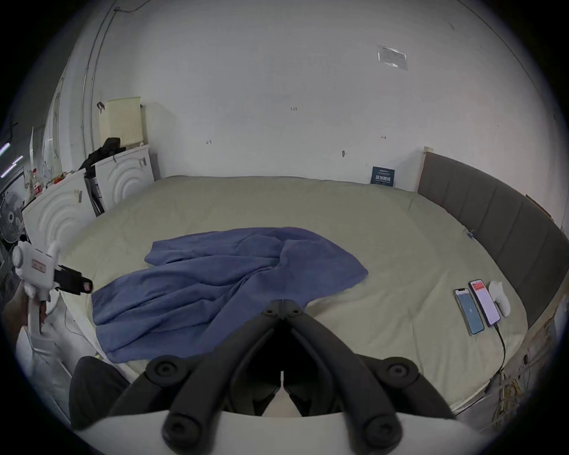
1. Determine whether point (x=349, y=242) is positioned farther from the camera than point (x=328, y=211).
no
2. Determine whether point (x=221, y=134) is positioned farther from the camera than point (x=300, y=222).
yes
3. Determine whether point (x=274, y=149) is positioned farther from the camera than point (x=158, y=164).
no
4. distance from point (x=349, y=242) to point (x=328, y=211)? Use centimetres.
19.1 cm
